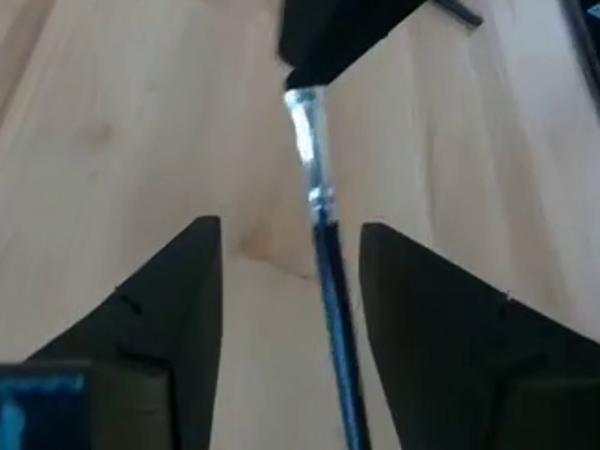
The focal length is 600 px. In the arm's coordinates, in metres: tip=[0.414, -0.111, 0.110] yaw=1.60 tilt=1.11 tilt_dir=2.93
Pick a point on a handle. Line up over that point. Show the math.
Handle: at (331, 264)
Going straight down, the gripper lands at: (147, 394)
Error right in the picture ≈ 0.015 m
Error up in the picture ≈ 0.008 m
Picture right, in the arm's axes = (cos(yaw), sin(yaw)) = (cos(1.60), sin(1.60)) = (-0.029, 1.000)
Picture up, in the arm's axes = (-sin(yaw), cos(yaw)) = (-1.000, -0.029)
Move = error right × picture right + error up × picture up = 0.015 × (-0.029, 1.000) + 0.008 × (-1.000, -0.029) = (-0.008, 0.015) m
Goal = tip + move = (0.414, -0.111) + (-0.008, 0.015) = (0.406, -0.096) m
Length of the move = √((-0.008)² + 0.015²) = 0.017 m
Already lined up (within 0.02 m)? 0.017 < 0.02, so yes
